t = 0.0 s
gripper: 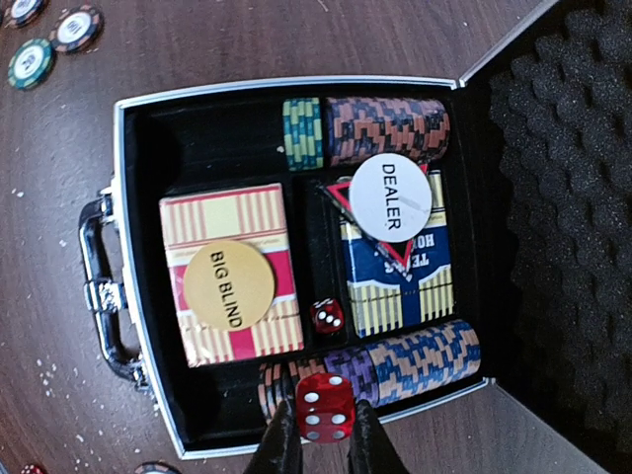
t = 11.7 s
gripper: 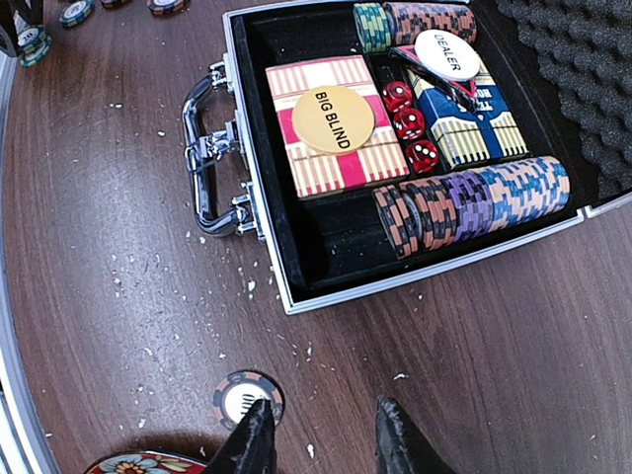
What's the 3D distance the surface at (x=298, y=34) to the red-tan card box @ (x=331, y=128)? 97 mm
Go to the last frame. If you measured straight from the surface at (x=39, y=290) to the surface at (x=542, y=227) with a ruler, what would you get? 335 mm
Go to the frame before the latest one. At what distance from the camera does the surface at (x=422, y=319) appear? 191 mm
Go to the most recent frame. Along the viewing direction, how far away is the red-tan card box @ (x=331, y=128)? 181 mm
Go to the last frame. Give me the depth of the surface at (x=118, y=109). 207 mm
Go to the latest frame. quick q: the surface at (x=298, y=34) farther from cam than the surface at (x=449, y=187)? yes
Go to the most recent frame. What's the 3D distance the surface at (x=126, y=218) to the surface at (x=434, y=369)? 214 mm
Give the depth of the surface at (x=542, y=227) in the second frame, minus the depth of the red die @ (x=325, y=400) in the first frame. 94 mm
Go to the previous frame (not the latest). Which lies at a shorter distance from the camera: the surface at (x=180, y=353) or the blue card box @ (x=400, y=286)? the surface at (x=180, y=353)
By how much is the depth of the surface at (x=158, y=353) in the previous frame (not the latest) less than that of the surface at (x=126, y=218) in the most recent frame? 37 mm
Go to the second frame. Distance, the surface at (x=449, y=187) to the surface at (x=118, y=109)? 233 mm
